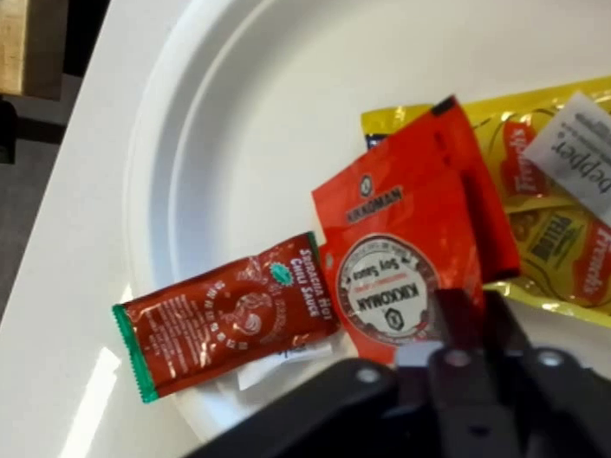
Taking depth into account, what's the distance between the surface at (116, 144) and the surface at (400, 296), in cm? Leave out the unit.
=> 13.6
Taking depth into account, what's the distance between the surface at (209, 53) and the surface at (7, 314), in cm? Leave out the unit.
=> 15.3
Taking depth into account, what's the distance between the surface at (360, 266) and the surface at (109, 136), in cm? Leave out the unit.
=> 12.2
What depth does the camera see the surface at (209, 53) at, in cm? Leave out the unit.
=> 22.3
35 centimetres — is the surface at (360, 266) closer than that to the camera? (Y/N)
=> Y
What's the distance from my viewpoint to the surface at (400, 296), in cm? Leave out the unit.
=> 18.8
